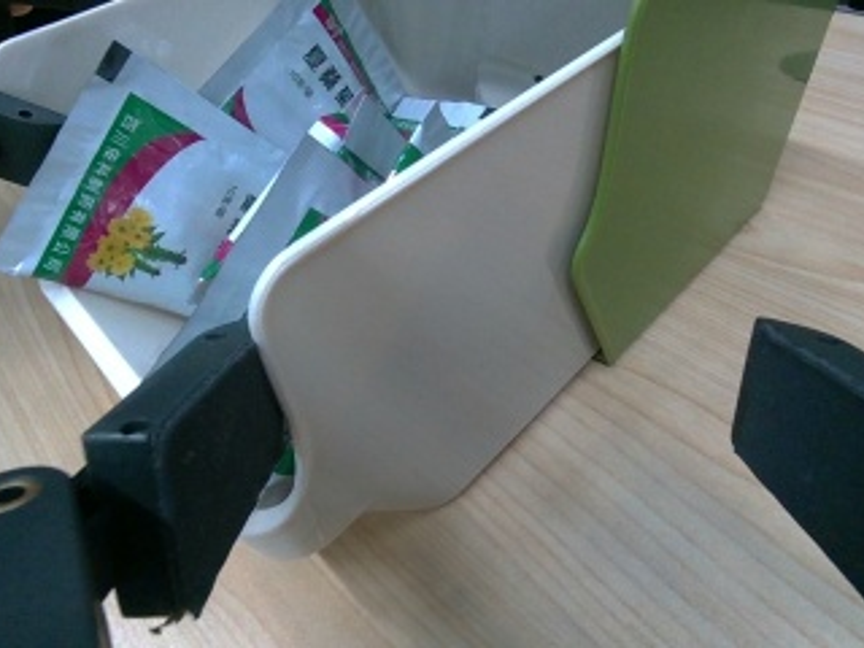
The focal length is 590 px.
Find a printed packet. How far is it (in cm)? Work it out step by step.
Pixel: (155, 176)
Opposite edges: (85, 287), (200, 98)
Size in the image = √((200 - 85)² + (287 - 98)²) = 221 px
Real size ≈ 6.4 cm
Distance from the camera = focal length × real size / size in the image = 590 × 6.4 / 221 = 17.1 cm
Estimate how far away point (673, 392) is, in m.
0.195
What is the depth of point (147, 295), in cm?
17.6
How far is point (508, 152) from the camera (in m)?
0.093
